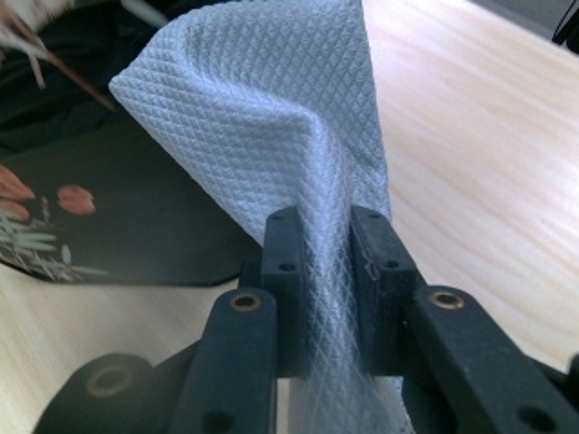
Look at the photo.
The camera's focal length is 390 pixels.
Check whether point (210, 174) lies at a greater depth than point (49, 228). Reply YES or NO. NO
Check whether point (257, 51) lies at a greater depth than point (198, 326). Reply YES or NO. NO
Check whether point (132, 179) lies at a greater depth than point (272, 64). Reply YES or NO. YES
Camera distance of point (292, 94)? Measure in cm. Just the number. 12.0
Please determine how far apart point (198, 326) and point (132, 179) are. Measure in cm. Just the number. 10.3
Measure how far point (272, 64) and point (257, 51) are from each other. Measure in cm. Just the number. 0.6
